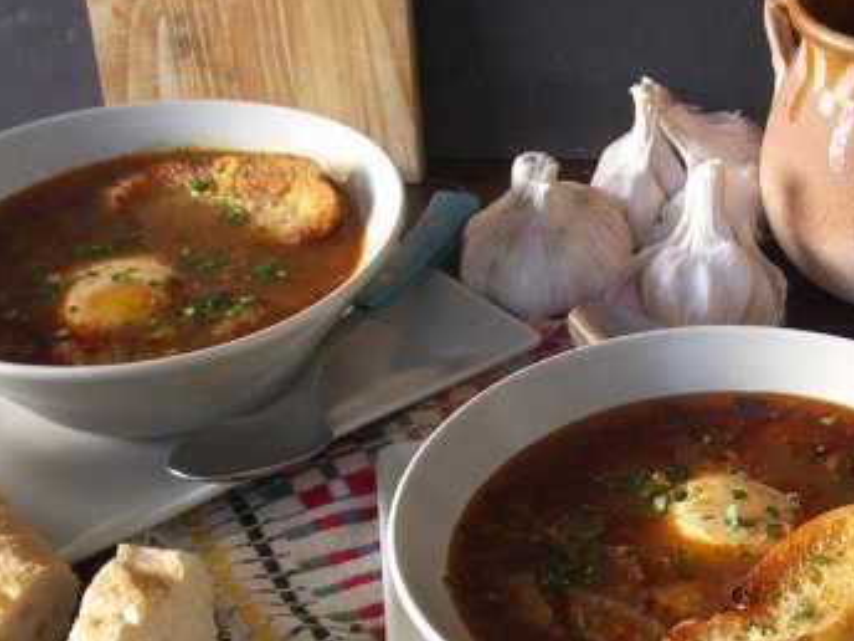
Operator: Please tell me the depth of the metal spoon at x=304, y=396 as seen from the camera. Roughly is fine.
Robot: 82 cm
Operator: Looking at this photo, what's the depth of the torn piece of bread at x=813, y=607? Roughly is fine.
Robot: 68 cm
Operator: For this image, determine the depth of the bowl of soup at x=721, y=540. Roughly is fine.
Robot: 71 cm
